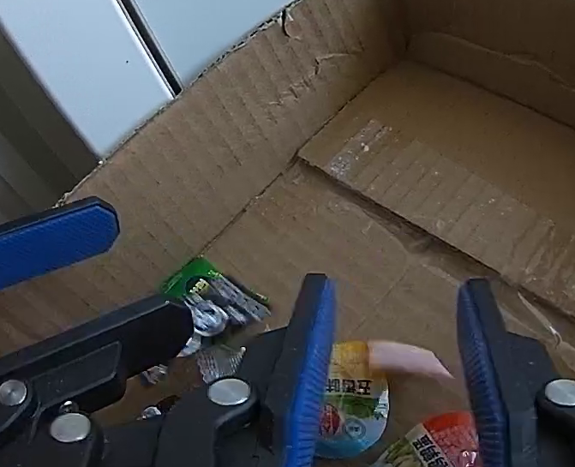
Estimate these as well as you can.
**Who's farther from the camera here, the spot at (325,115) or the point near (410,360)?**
The spot at (325,115), I'd say.

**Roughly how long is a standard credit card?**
About 8.6 centimeters.

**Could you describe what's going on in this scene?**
A black gripper with blue-padded fingers is reaching down into an open cardboard box. A few small, colorful items with shiny or printed surfaces lie at the bottom. Pale, smooth panels can be seen beyond the box's edge.

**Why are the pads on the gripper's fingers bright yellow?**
They're blue, not yellow.

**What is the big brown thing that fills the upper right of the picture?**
It's the inside of a cardboard box.

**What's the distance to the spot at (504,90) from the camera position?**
Estimated at 0.211 m.

